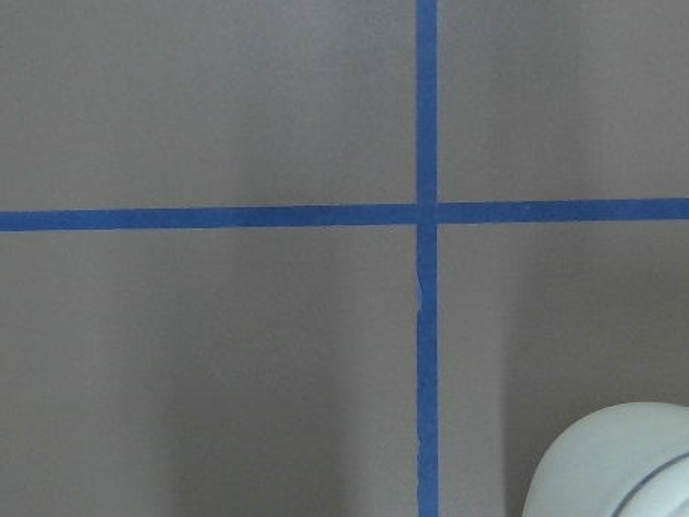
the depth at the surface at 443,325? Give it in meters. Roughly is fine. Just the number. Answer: 0.33
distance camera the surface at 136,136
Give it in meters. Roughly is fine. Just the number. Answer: 0.35
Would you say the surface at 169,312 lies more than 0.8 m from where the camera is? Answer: No
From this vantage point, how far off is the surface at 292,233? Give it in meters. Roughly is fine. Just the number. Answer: 0.34
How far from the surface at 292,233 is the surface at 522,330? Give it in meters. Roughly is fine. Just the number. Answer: 0.12
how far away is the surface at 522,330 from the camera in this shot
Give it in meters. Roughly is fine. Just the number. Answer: 0.33
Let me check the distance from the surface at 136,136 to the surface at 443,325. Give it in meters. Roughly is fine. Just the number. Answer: 0.18
